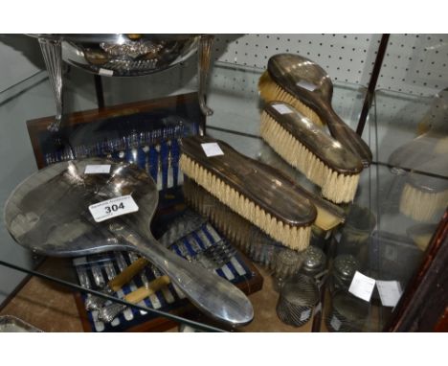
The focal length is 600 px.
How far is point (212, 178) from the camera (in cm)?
63.0
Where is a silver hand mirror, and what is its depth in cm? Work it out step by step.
Position in the image: (78, 231)
Opposite edges: (20, 183), (252, 308)
Size in pixels = sqrt((252 - 20)^2 + (308 - 183)^2) = 264 px
Real size: about 23.9 cm
Depth = focal length * real size / size in pixels = 600 * 23.9 / 264 = 54.3 cm
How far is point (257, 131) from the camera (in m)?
0.735
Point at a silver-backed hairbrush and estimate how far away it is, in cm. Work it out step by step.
Position in the image: (251, 191)
Opposite edges: (182, 143), (310, 231)
Size in pixels = sqrt((310 - 182)^2 + (231 - 143)^2) = 155 px
Real size: about 15.6 cm
Depth = focal length * real size / size in pixels = 600 * 15.6 / 155 = 60.4 cm
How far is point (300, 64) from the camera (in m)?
0.753
